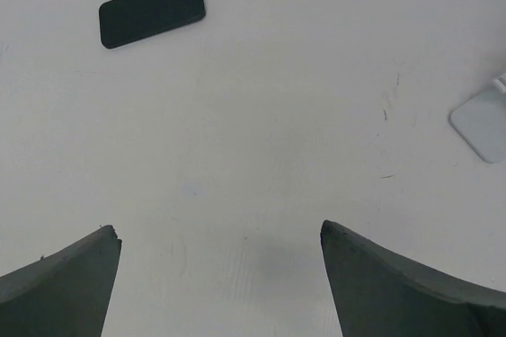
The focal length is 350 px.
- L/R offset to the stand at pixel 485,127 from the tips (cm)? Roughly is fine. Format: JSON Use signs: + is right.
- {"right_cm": 27}
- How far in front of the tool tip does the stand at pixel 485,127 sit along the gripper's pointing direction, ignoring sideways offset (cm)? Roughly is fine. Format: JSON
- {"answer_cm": 19}
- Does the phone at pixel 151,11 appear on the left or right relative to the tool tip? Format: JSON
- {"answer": "left"}
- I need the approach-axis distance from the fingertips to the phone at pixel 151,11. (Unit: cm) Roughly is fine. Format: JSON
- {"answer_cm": 39}
